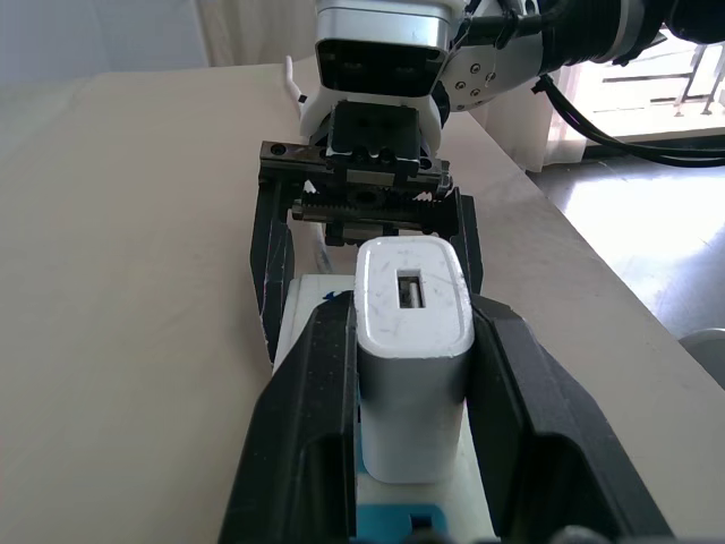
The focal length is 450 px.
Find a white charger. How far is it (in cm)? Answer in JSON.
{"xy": [411, 291], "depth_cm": 9.3}
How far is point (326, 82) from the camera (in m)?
0.16
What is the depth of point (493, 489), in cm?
7.1
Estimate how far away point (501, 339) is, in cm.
7.5
